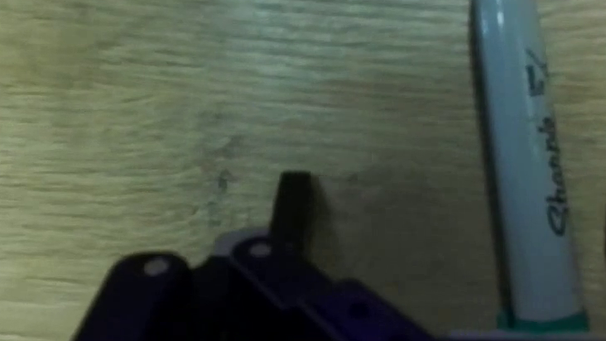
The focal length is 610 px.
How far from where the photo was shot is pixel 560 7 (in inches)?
6.05

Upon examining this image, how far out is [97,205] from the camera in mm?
172

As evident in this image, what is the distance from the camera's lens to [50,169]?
174mm

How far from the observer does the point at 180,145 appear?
168 millimetres

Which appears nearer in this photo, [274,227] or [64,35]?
[274,227]

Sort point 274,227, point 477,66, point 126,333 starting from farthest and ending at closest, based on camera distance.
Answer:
point 477,66
point 274,227
point 126,333

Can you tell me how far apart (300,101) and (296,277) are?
66 millimetres

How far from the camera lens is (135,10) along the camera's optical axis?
16.8cm

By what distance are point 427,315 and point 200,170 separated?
0.073m

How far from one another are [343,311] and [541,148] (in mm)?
74

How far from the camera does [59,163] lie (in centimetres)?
17.3

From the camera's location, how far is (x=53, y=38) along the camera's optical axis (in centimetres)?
17.2

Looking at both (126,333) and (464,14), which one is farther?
(464,14)

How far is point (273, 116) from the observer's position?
0.540ft

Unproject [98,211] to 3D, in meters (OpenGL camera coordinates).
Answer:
(-0.057, -0.011, -0.172)

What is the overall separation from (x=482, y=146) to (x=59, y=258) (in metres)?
0.120

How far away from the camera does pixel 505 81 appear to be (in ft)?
0.470

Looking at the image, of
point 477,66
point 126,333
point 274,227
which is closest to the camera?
point 126,333

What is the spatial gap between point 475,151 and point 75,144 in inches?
4.31

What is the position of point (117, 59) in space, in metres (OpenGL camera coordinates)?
(-0.051, 0.031, -0.170)

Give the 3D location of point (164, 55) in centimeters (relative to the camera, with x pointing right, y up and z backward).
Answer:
(-3.8, 3.2, -16.8)

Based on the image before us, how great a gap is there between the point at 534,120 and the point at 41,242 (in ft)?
0.446

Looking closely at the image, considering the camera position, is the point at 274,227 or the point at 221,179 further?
the point at 221,179
